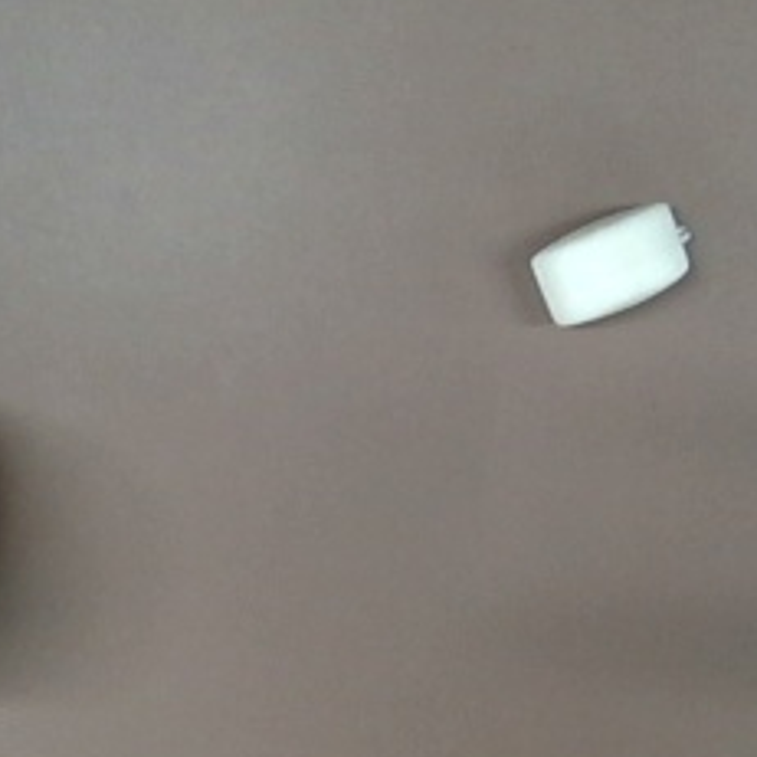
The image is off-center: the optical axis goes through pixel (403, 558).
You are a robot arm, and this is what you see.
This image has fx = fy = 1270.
Express the location of the small bun relative to the camera as a 3D vector in millimetres, with the axes being x forward, y right, z down.
Answer:
534, 87, -121
